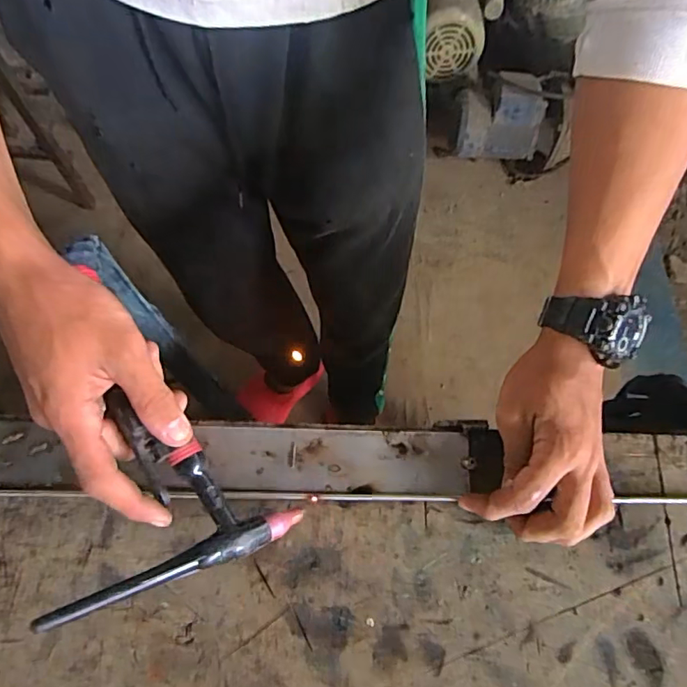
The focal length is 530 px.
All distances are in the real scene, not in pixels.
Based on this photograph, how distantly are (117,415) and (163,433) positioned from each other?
0.032 m

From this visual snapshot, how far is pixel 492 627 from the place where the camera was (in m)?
0.323

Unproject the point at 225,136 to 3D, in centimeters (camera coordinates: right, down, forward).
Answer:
(-10.9, -17.9, 53.7)

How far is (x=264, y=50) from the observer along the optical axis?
0.481 metres

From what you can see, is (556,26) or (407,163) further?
(556,26)

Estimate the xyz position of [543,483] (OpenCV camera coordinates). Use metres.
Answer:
(0.127, 0.091, 0.325)

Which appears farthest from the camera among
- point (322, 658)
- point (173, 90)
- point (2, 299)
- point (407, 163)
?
point (407, 163)

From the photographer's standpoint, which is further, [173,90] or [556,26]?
[556,26]

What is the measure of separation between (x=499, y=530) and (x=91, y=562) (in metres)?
0.287

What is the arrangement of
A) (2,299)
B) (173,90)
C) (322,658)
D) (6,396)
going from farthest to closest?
(6,396)
(173,90)
(322,658)
(2,299)

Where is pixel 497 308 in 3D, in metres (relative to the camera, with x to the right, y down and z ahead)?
(0.375, -0.067, 1.336)

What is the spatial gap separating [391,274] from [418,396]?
1.950 feet

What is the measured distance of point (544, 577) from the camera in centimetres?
34.0

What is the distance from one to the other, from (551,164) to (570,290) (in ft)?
3.815

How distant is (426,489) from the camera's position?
36.7cm

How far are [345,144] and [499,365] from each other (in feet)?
2.776

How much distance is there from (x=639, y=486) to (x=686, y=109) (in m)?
0.236

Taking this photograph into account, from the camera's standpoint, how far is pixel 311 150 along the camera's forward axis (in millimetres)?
537

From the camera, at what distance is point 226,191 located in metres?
0.594

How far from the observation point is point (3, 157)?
0.314m

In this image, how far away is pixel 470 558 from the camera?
34.5 cm

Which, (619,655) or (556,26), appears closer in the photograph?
(619,655)

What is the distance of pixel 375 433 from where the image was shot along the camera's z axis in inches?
15.30
